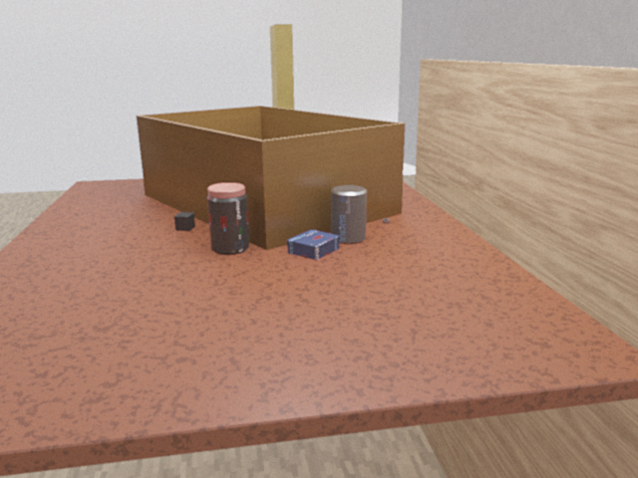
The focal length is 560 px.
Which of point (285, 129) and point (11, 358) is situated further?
point (285, 129)

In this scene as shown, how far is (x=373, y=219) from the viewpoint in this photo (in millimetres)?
1303

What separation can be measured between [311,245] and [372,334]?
1.030 ft

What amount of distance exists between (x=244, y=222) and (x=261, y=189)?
7.3 cm

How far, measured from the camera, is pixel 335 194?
3.700 ft

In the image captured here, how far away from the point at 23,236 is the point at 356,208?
73.1 centimetres

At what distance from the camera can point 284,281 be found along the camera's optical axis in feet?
3.191

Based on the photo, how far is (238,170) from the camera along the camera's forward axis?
1.141 m

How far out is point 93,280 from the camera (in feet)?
3.235

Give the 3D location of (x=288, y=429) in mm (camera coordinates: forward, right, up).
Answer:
(613, -33, -210)

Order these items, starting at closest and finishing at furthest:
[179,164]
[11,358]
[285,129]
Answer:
[11,358] < [179,164] < [285,129]

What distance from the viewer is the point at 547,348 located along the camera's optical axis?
2.450 ft

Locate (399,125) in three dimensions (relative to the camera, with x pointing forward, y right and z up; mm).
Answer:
(1281, 185, 261)

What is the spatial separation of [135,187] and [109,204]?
0.189 metres

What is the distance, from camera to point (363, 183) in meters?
1.252

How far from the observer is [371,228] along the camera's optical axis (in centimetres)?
125.3

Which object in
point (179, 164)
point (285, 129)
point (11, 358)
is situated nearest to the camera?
point (11, 358)

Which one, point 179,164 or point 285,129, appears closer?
point 179,164

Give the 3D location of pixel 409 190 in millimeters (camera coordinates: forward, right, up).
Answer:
(1584, 258, 138)

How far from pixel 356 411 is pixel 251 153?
2.018 ft

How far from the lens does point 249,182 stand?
44.01 inches

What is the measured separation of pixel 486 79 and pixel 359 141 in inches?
15.63
